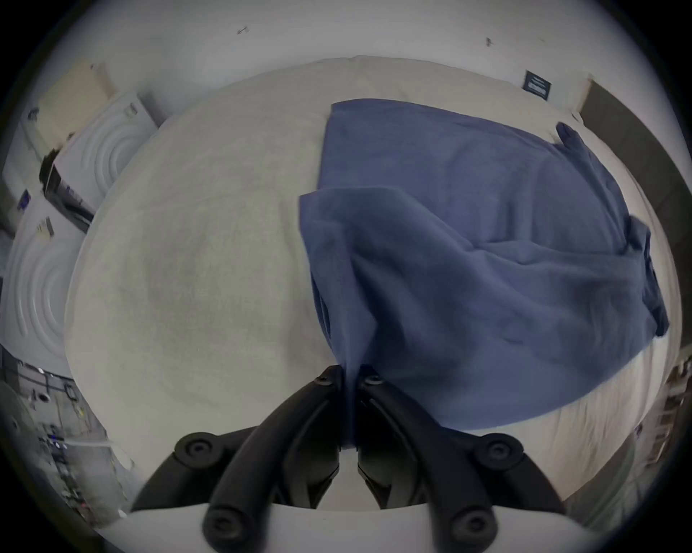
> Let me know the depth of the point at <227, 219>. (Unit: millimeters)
~166 millimeters
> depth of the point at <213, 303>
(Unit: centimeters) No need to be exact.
~14 centimeters
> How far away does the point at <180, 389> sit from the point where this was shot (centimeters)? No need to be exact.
~11 centimeters
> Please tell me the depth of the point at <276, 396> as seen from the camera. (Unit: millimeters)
~111 millimeters
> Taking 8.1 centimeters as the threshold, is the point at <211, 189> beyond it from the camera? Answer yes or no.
yes
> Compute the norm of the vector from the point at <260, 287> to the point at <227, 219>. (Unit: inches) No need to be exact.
~3 inches
